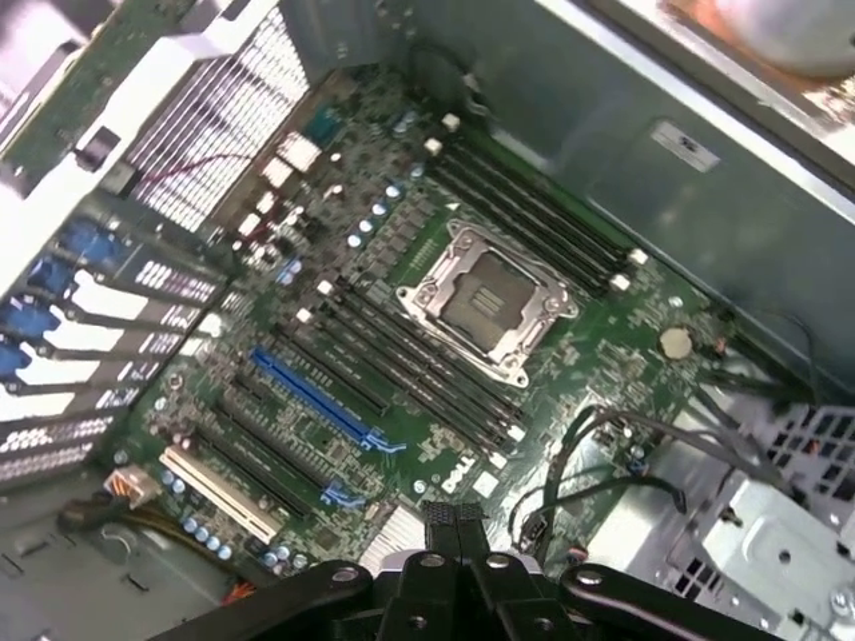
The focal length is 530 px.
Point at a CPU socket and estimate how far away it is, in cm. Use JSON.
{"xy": [485, 299], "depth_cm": 34.2}
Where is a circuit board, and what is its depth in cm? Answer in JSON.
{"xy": [318, 390], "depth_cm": 33.9}
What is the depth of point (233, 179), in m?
0.308
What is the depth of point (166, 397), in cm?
34.0
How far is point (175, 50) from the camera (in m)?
0.201
